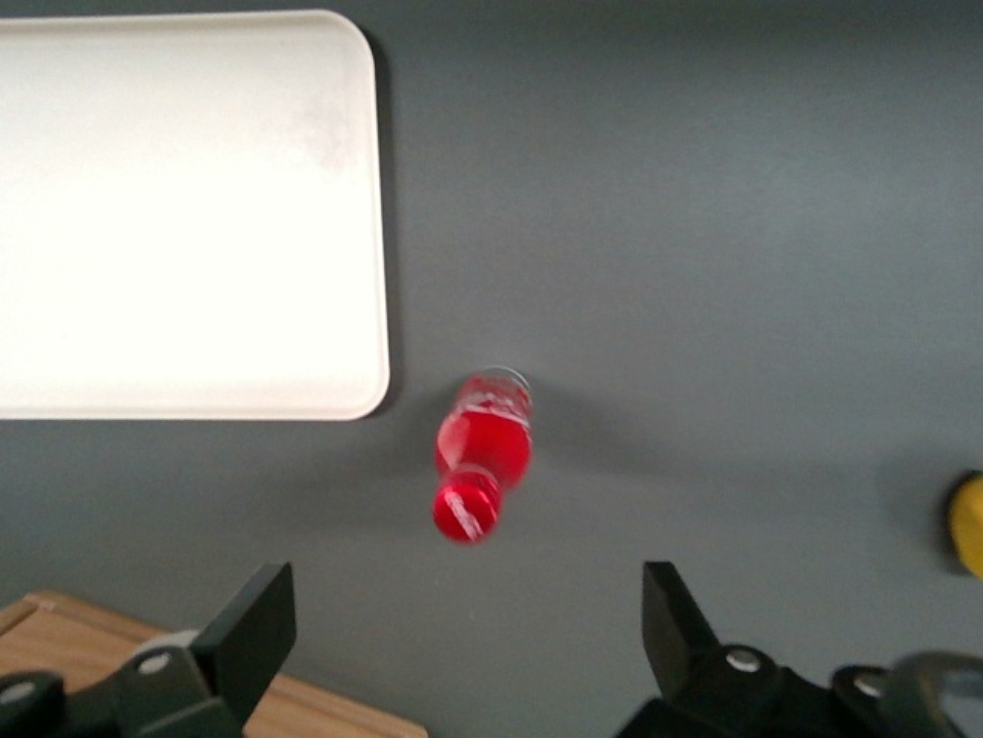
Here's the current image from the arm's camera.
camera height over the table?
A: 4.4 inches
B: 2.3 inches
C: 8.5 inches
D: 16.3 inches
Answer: D
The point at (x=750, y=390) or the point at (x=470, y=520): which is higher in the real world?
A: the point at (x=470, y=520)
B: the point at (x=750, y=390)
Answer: A
